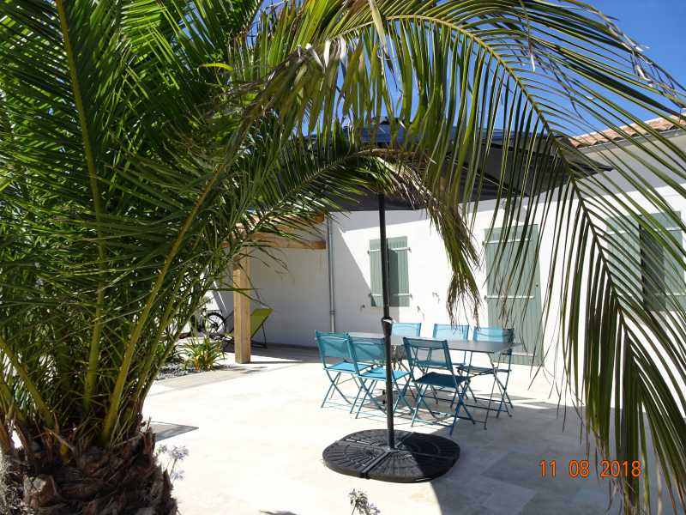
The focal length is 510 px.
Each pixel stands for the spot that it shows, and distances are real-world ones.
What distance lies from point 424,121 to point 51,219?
1218 mm

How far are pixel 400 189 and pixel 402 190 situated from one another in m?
0.18

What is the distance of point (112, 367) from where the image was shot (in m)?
2.00

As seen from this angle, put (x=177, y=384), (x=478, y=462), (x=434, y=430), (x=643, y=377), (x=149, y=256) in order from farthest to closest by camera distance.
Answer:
1. (x=177, y=384)
2. (x=434, y=430)
3. (x=478, y=462)
4. (x=149, y=256)
5. (x=643, y=377)

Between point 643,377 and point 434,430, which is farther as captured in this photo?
point 434,430

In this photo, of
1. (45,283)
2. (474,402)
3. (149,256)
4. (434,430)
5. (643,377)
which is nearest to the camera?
(643,377)

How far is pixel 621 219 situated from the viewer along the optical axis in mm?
1229

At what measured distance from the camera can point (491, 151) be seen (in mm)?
2635

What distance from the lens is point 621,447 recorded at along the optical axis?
1.15 meters

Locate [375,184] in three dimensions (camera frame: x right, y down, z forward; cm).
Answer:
(21, -48, 333)

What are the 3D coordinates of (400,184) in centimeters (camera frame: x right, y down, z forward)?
(38, -48, 336)

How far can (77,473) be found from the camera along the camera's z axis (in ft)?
6.19

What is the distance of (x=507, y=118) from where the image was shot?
4.24 ft

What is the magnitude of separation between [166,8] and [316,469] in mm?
3275

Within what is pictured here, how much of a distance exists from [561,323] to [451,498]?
2517 mm

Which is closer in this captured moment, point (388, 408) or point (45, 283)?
point (45, 283)

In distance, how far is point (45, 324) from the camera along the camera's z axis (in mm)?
2008

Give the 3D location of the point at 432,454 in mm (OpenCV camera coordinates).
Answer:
(695, 1527, 3934)

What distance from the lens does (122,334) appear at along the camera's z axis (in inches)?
79.0

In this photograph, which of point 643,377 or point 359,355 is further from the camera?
point 359,355

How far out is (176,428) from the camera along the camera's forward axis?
5109mm

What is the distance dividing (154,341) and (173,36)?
1222mm

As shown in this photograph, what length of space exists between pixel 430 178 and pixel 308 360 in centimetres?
764
